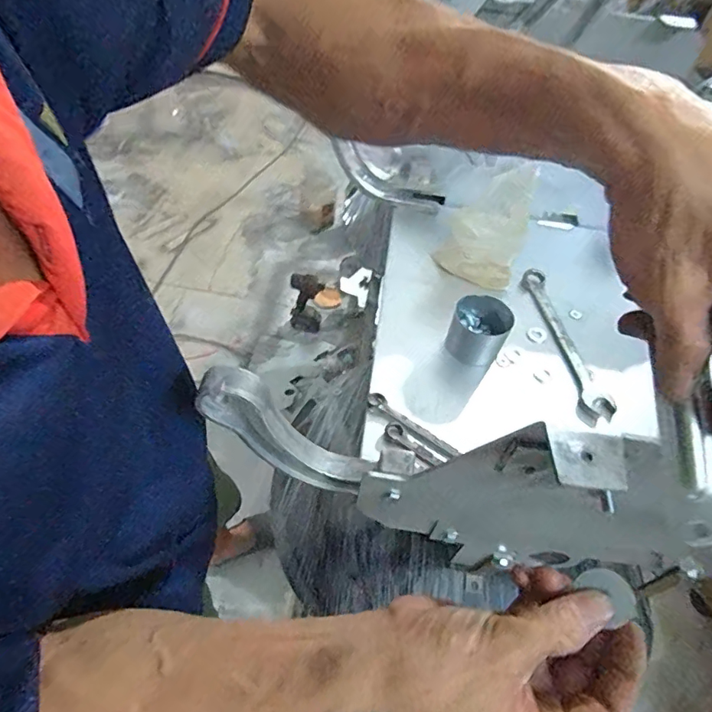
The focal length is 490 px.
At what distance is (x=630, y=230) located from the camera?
0.686 feet

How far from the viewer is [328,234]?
7.852ft

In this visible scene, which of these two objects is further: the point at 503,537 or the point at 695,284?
the point at 503,537

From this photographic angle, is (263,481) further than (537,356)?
Yes

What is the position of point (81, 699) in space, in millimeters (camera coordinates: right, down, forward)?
(-148, 185, 248)

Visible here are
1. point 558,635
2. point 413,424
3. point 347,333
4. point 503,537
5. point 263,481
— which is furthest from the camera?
point 347,333

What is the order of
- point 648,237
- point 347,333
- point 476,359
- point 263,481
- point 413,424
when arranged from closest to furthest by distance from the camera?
point 648,237, point 413,424, point 476,359, point 263,481, point 347,333

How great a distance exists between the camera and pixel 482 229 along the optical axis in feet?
1.963

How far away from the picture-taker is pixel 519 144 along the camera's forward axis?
0.819ft

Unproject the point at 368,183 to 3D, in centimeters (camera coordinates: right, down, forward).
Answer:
(1.9, -24.3, 73.1)

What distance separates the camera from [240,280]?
236.8cm

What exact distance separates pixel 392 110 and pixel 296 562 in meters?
0.753

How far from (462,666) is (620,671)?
8.9 cm

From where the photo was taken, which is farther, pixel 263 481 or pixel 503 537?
pixel 263 481

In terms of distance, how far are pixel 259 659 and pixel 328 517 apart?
1.915 feet

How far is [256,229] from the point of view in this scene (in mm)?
2478

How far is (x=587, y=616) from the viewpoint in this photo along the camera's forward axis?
0.235m

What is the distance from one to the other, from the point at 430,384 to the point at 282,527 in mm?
474

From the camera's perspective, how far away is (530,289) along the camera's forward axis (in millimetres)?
647

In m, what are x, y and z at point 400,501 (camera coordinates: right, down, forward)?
(0.037, 0.120, 0.391)

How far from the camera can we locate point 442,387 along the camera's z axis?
544 millimetres

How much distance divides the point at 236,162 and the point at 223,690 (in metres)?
2.821

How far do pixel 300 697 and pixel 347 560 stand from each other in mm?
585
